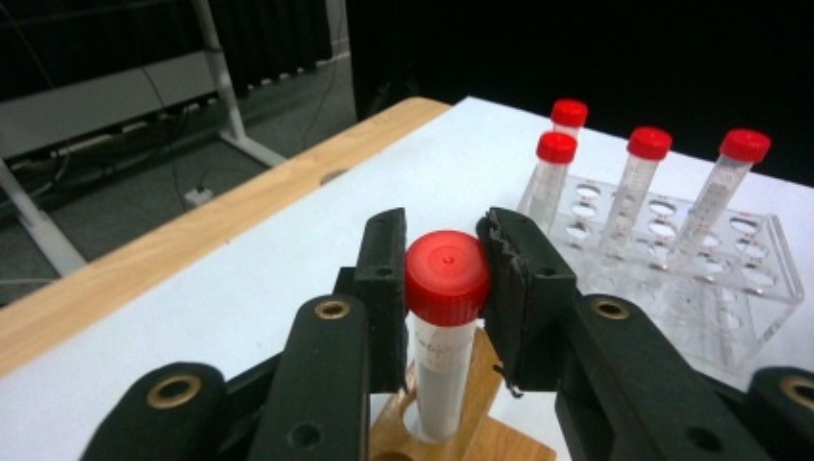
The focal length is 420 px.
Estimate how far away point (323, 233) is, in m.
0.369
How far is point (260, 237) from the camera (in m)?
0.364
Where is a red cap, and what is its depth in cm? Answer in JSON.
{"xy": [743, 146], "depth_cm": 23.0}
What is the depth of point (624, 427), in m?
0.050
